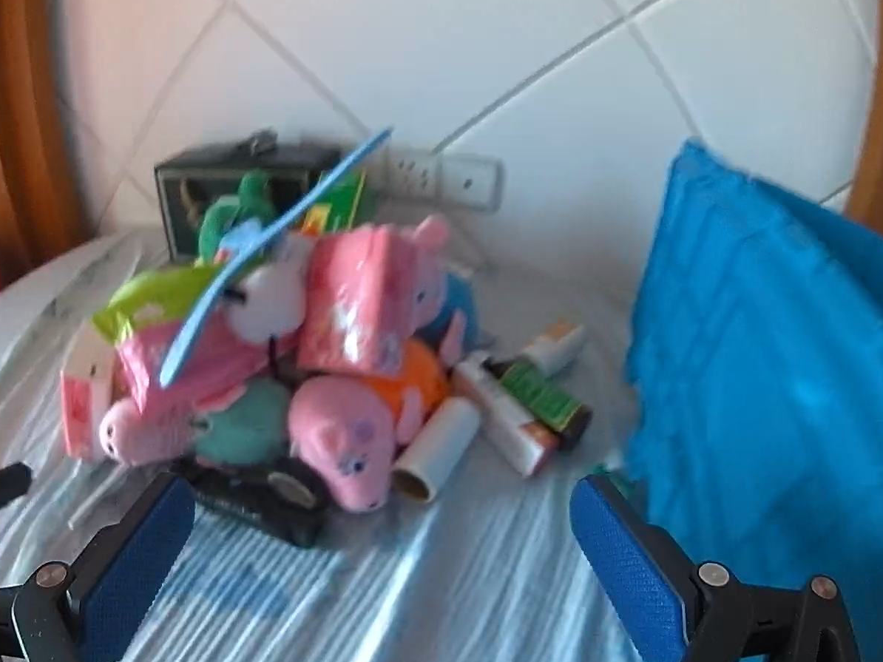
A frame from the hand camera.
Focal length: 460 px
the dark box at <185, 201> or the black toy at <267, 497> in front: The black toy
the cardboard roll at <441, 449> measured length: 103 millimeters
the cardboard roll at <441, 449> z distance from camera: 382 millimeters
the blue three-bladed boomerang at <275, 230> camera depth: 354 millimeters
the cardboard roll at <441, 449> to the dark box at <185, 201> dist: 505 millimeters
